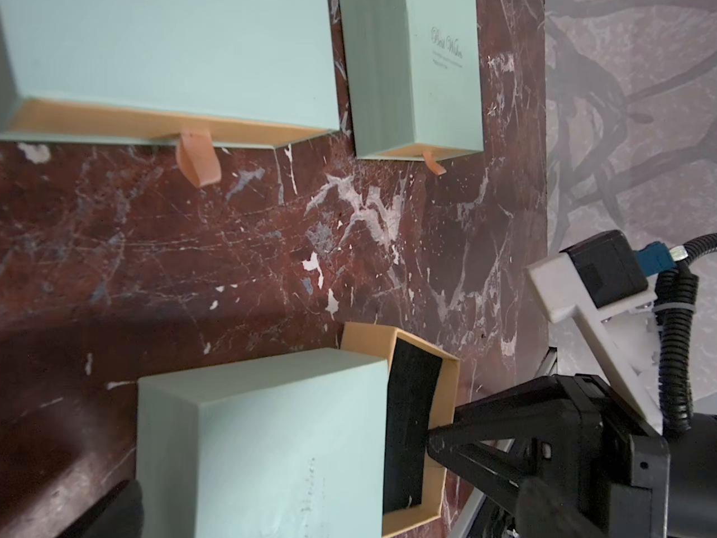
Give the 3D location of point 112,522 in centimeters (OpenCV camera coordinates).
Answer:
(-5.4, 5.2, 7.6)

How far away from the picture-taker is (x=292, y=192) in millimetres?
166

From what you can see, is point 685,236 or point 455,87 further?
point 685,236

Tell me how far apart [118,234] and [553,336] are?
2.326ft

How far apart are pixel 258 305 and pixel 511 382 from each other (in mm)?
399

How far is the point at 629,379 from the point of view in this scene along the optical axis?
189 millimetres

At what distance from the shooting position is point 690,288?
7.70 inches

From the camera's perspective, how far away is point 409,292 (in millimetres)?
254

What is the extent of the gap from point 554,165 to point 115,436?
0.69 metres

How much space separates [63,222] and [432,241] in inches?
8.94

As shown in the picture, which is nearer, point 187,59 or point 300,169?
point 187,59

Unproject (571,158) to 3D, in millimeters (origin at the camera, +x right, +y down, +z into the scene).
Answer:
(329, -159, 622)

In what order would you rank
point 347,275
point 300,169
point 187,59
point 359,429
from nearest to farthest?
point 187,59
point 359,429
point 300,169
point 347,275

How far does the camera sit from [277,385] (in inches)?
4.40

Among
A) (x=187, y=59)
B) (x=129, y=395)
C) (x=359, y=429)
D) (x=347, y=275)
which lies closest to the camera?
(x=187, y=59)

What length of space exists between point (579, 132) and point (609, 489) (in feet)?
1.88

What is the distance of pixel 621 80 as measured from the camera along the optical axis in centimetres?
57.4

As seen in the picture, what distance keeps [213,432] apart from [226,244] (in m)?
0.07

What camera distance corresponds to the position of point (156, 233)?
11.7cm

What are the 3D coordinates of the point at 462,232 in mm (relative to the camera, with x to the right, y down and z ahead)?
(86, -28, 327)

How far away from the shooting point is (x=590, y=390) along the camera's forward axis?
221 millimetres

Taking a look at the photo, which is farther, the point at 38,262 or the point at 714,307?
the point at 714,307

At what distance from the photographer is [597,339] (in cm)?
19.5
